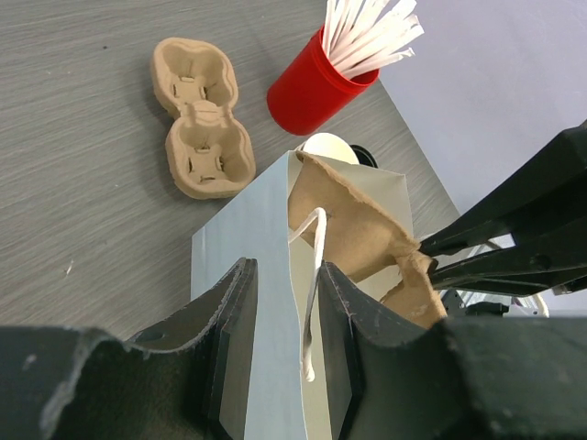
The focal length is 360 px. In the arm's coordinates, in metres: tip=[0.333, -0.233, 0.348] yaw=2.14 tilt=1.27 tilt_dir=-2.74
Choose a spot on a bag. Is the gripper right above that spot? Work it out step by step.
Bag: at (282, 274)
Going straight down, the gripper lands at: (150, 320)
Gap right in the image ≈ 0.045 m
Gap up in the image ≈ 0.016 m
Image right, in the arm's axes = (cos(yaw), sin(yaw)) = (cos(2.14), sin(2.14)) = (-0.539, 0.842)
Image up, in the arm's axes = (-sin(yaw), cos(yaw)) = (-0.842, -0.539)
Move = gap right × image right + gap up × image up = 0.045 × (-0.539, 0.842) + 0.016 × (-0.842, -0.539) = (-0.038, 0.029) m
New position = tip + move = (0.333, -0.233) + (-0.038, 0.029) = (0.295, -0.204) m
Distance to move = √((-0.038)² + 0.029²) = 0.048 m
Lined up (within 0.02 m)? 0.048 ≥ 0.02, so no
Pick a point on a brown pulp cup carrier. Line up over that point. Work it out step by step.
Brown pulp cup carrier: at (208, 148)
Going straight down, the gripper lands at: (150, 320)
Gap right in the image ≈ 0.042 m
Gap up in the image ≈ 0.226 m
Image right, in the arm's axes = (cos(yaw), sin(yaw)) = (cos(2.14), sin(2.14)) = (-0.539, 0.842)
Image up, in the arm's axes = (-sin(yaw), cos(yaw)) = (-0.842, -0.539)
Move = gap right × image right + gap up × image up = 0.042 × (-0.539, 0.842) + 0.226 × (-0.842, -0.539) = (-0.213, -0.086) m
New position = tip + move = (0.333, -0.233) + (-0.213, -0.086) = (0.120, -0.319) m
Distance to move = √((-0.213)² + (-0.086)²) = 0.230 m
Lined up already (within 0.02 m)? 0.230 ≥ 0.02, so no
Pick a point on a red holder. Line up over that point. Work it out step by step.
Red holder: at (310, 91)
Going straight down, the gripper lands at: (150, 320)
Gap right in the image ≈ 0.161 m
Gap up in the image ≈ 0.318 m
Image right, in the arm's axes = (cos(yaw), sin(yaw)) = (cos(2.14), sin(2.14)) = (-0.539, 0.842)
Image up, in the arm's axes = (-sin(yaw), cos(yaw)) = (-0.842, -0.539)
Move = gap right × image right + gap up × image up = 0.161 × (-0.539, 0.842) + 0.318 × (-0.842, -0.539) = (-0.355, -0.036) m
New position = tip + move = (0.333, -0.233) + (-0.355, -0.036) = (-0.022, -0.269) m
Distance to move = √((-0.355)² + (-0.036)²) = 0.357 m
Lined up already (within 0.02 m)? 0.357 ≥ 0.02, so no
